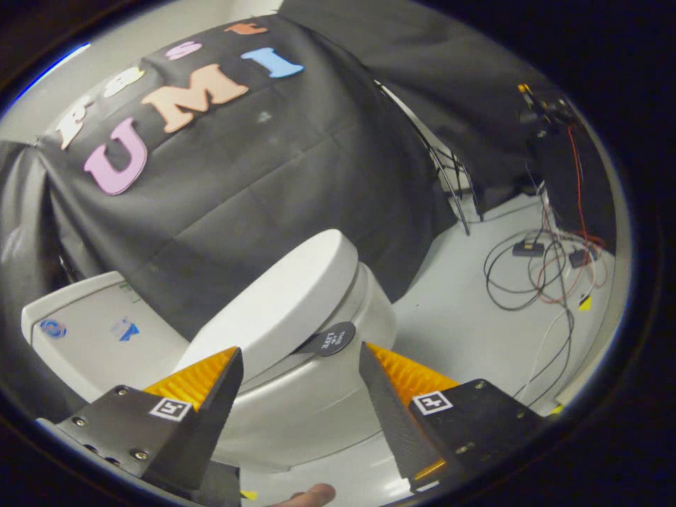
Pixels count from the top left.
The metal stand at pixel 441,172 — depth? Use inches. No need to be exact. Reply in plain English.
From the viewpoint of this photo, the metal stand at pixel 441,172 is 41 in away.
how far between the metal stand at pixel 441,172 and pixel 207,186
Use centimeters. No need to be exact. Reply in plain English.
The distance from the metal stand at pixel 441,172 to pixel 207,186 is 107 cm.
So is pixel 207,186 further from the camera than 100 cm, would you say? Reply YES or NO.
NO
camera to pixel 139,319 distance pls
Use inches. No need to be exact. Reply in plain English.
The camera sees pixel 139,319 at a depth of 13 in.
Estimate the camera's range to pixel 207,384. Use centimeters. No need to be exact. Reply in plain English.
From where the picture was taken, pixel 207,384 is about 8 cm away.
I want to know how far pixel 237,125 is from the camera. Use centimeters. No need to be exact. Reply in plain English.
The depth of pixel 237,125 is 63 cm.
